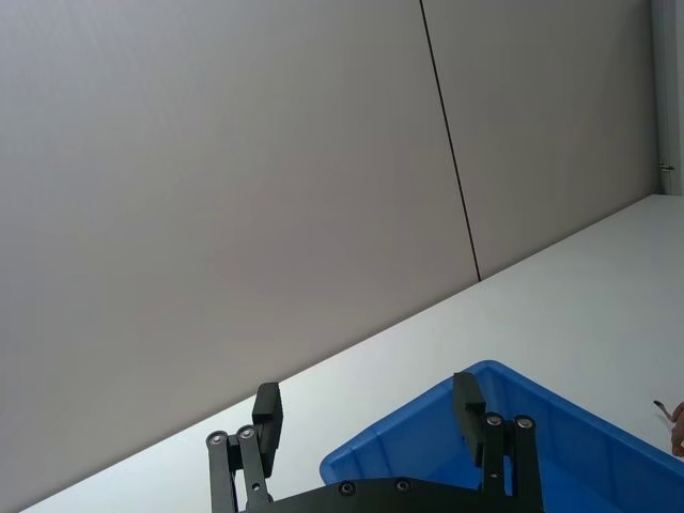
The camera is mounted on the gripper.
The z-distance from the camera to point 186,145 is 47 cm.
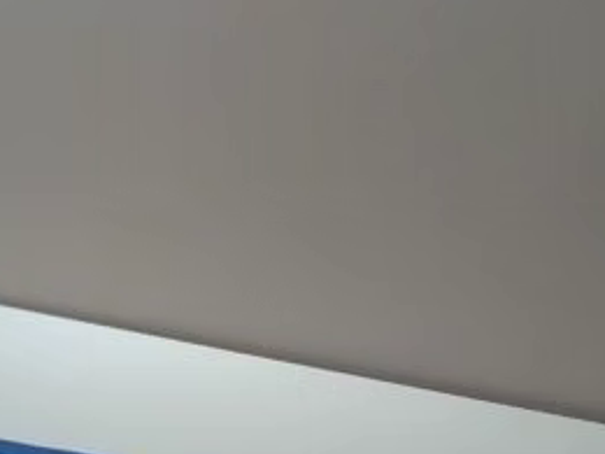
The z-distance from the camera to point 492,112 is 54 cm.
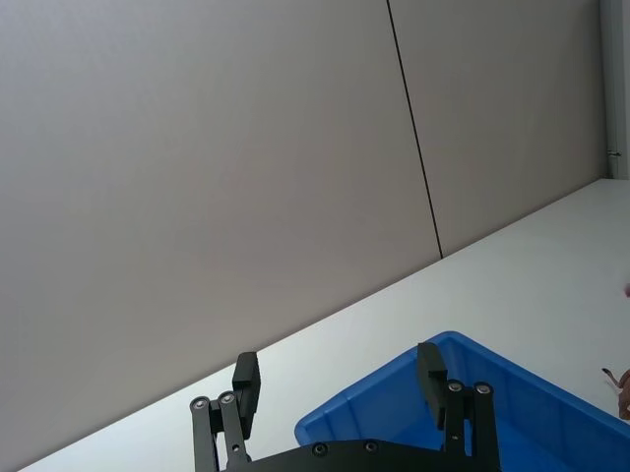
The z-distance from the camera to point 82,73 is 42 cm.
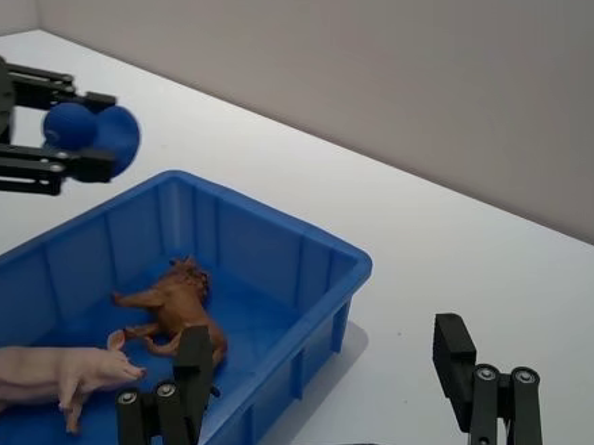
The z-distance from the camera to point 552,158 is 49 cm.
